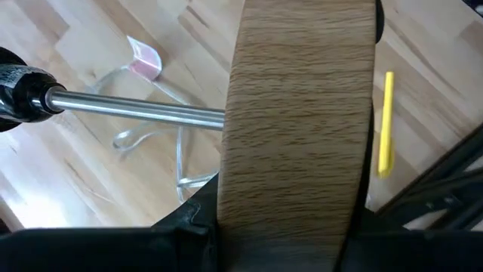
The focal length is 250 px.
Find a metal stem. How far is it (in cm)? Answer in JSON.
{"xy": [56, 101], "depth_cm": 14.9}
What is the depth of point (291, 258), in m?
0.07
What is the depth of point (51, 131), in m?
0.41
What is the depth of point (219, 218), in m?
0.07
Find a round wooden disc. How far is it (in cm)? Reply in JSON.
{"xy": [300, 91], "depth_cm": 6.4}
